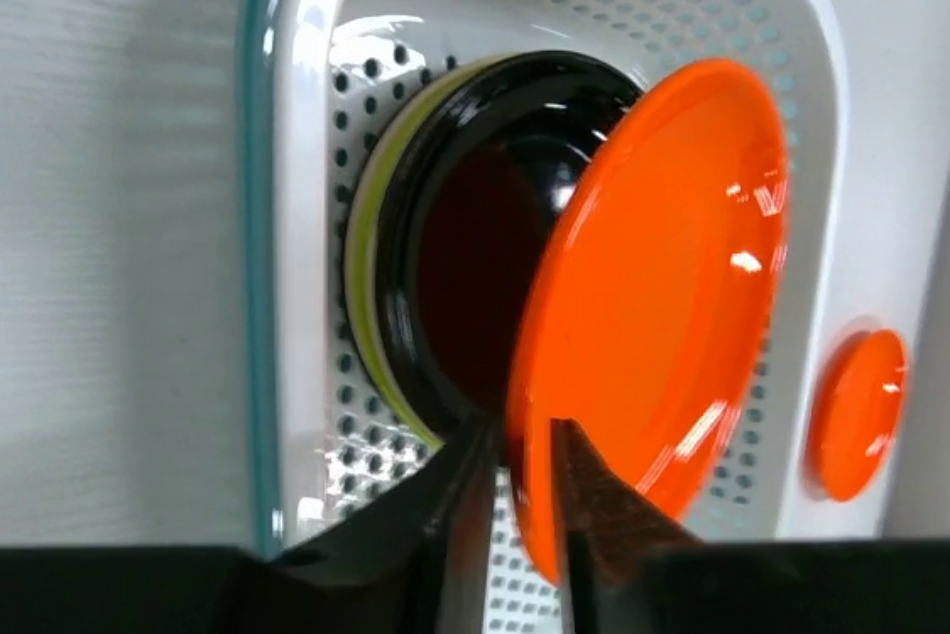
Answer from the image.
the lime plate at pixel (364, 266) left/right from fingers = 5 cm left
the black plate at pixel (474, 266) horizontal side vs hand = left
the orange plate at pixel (660, 281) distance from fingertips = 8 cm
forward distance from the fingertips along the tool axis to the lime plate at pixel (364, 266) = 7 cm
gripper approach offset of the black plate at pixel (474, 266) = 8 cm
